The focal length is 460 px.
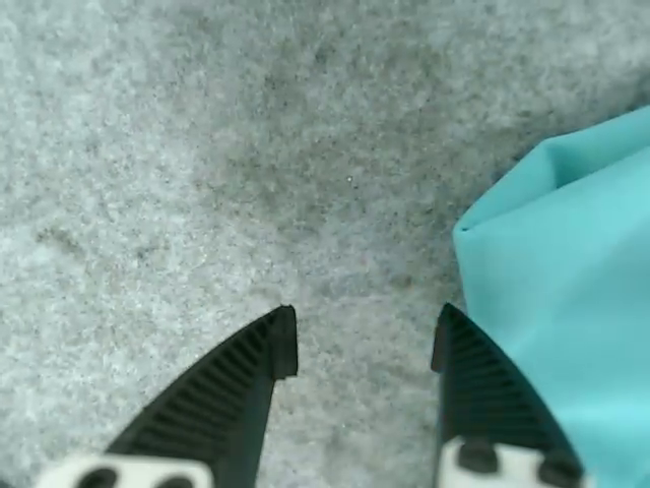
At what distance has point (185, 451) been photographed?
0.268 feet

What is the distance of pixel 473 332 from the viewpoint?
0.115m

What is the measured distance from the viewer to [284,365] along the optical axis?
0.121 m

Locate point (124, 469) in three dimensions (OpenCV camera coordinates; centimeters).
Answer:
(-3.0, 3.6, 7.3)

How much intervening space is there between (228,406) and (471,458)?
0.046 m

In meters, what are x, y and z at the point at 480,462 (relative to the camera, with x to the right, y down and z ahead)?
(0.027, 0.035, 0.074)

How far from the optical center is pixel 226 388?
9.7 cm

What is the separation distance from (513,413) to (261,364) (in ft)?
0.177

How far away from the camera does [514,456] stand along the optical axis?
7.6cm

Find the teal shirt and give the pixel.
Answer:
[569,275]

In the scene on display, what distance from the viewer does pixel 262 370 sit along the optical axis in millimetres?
108

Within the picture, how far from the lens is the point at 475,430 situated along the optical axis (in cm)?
8.4

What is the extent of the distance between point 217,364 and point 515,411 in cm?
6.2

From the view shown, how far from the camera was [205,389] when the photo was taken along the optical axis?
96 mm
